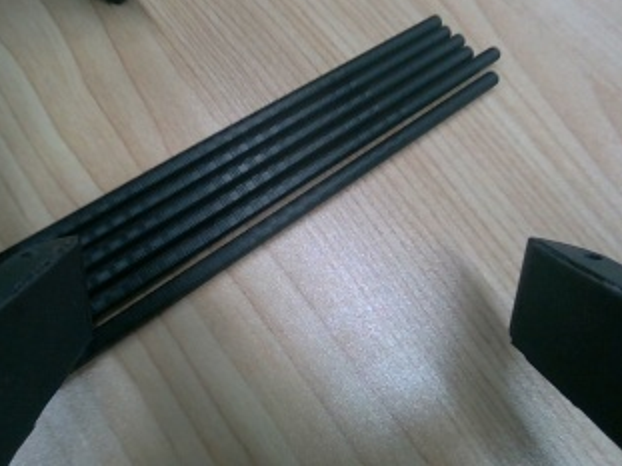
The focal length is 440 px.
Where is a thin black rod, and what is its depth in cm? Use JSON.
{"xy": [197, 275], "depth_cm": 10.3}
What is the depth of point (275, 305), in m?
0.103
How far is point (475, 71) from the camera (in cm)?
12.2
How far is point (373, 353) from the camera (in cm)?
9.9
